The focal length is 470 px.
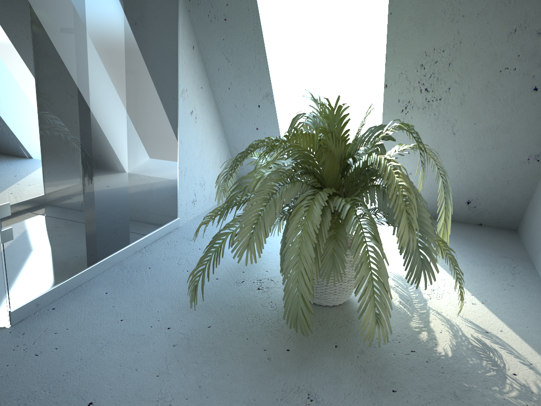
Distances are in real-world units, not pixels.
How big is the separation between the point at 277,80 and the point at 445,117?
1.02 meters

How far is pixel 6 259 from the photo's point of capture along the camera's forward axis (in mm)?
1665

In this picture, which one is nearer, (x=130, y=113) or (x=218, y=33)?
(x=130, y=113)

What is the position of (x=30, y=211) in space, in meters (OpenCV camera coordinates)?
(-0.89, 0.03, 1.74)

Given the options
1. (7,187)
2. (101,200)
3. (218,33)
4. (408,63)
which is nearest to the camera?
(7,187)

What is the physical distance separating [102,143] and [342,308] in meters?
1.27

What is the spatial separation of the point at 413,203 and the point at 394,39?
116 centimetres

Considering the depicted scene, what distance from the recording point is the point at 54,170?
5.98 ft

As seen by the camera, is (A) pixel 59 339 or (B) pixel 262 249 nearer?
(A) pixel 59 339

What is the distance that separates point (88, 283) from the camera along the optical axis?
209cm

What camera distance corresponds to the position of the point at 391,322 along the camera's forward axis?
1925 millimetres

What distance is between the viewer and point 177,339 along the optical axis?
1.71 m

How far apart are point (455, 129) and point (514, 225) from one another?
954 millimetres

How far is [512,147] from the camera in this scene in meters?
2.65

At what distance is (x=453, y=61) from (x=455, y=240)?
1.13 m

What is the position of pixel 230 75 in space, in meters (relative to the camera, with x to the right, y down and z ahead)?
(-0.25, -0.78, 2.86)

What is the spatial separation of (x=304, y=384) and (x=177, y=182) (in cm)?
158

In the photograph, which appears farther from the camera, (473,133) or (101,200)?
(473,133)

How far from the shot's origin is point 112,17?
6.60 feet

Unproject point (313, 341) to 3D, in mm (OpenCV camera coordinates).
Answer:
(161, 518, 1756)

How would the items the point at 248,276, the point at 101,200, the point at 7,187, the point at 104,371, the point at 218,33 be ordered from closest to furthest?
the point at 104,371 → the point at 7,187 → the point at 101,200 → the point at 248,276 → the point at 218,33

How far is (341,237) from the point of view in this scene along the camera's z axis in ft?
5.74

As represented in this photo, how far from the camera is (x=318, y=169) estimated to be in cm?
187
